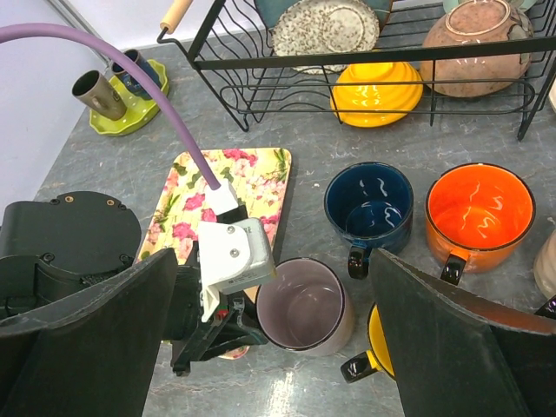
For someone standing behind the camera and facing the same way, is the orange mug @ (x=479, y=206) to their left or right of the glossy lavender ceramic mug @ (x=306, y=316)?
Right.
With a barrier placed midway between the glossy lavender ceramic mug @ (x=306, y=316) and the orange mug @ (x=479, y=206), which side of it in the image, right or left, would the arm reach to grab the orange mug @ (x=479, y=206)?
Right.
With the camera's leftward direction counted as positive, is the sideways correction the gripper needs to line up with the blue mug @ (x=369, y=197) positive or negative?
Negative.
